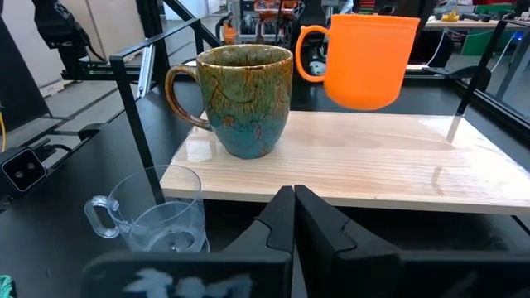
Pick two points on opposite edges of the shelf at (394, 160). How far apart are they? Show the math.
Real size ≈ 40.2 cm
Opposite edges: (179, 149), (523, 167)
Size in the image = √((523 − 179)² + (167 − 149)²) = 344 px
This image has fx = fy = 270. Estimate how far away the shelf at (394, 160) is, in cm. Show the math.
Depth = focal length × real size ÷ size in the image = 270 × 40.2 ÷ 344 = 31.6 cm
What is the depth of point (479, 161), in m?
0.312
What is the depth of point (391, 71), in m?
0.277
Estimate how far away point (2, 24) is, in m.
2.046
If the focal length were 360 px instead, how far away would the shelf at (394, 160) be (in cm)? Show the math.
Depth = focal length × real size ÷ size in the image = 360 × 40.2 ÷ 344 = 42.1 cm
